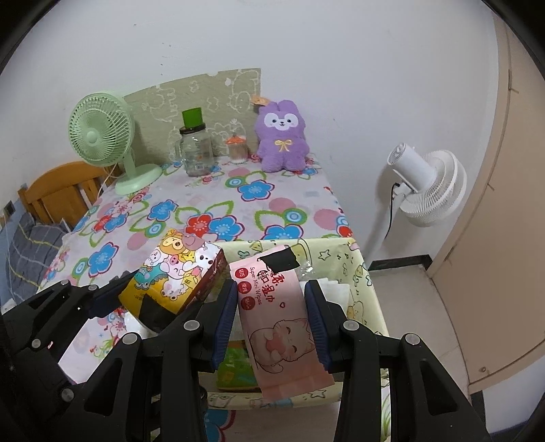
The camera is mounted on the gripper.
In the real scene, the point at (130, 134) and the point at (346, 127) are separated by 63.4 centimetres, point to point.
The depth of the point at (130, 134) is 39.6 centimetres.
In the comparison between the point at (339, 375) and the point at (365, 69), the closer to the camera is the point at (339, 375).
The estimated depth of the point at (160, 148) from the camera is 60.5 centimetres.
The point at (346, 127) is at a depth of 58.9 centimetres.
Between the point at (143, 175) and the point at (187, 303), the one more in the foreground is the point at (187, 303).
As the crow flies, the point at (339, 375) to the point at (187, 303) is 12.7 centimetres.
